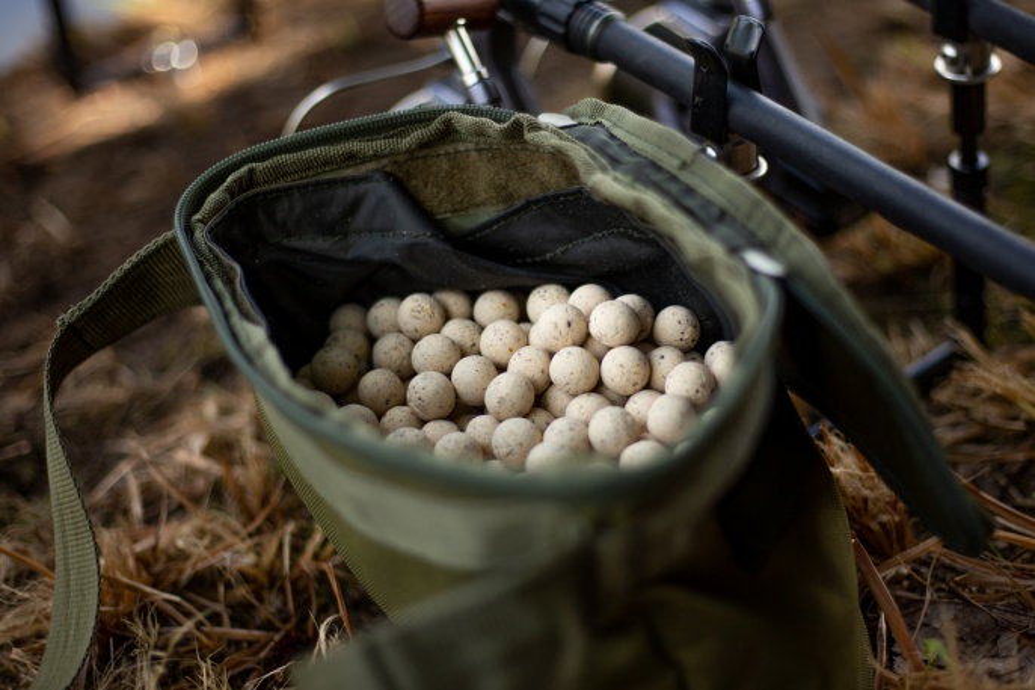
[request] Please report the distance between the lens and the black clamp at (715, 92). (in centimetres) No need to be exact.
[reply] roughly 64 cm
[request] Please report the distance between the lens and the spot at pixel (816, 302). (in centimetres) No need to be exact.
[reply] roughly 54 cm
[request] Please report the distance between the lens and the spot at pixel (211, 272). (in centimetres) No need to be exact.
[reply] roughly 59 cm
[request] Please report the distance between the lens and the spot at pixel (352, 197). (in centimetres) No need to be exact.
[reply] roughly 66 cm
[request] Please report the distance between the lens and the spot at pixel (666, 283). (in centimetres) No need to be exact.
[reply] roughly 64 cm
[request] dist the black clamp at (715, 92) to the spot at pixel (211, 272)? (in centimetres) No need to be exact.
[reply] roughly 22 cm
